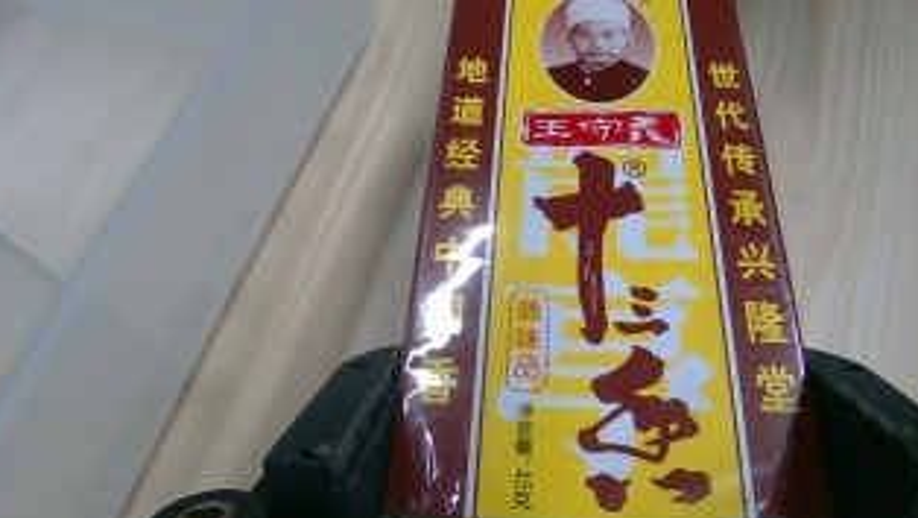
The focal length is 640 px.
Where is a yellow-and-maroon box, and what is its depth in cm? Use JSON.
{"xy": [606, 431], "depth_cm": 7.9}
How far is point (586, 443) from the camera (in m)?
0.078
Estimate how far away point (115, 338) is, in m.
0.107
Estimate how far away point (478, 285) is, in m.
0.087
